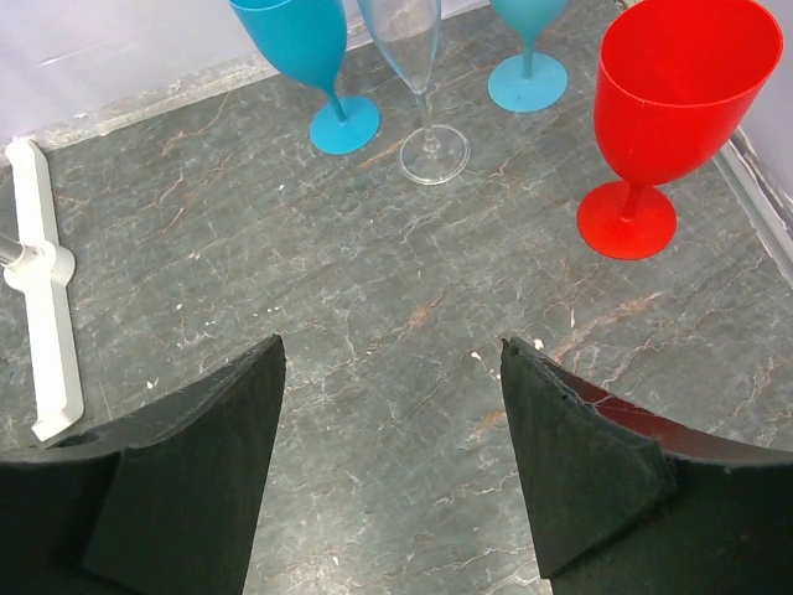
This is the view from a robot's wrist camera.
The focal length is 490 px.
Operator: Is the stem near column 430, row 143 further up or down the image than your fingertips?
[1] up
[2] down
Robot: 1
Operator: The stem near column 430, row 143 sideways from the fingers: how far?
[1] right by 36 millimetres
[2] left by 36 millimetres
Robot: 1
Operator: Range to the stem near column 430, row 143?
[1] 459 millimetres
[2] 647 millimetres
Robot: 1
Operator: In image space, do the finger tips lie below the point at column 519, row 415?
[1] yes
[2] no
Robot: 2
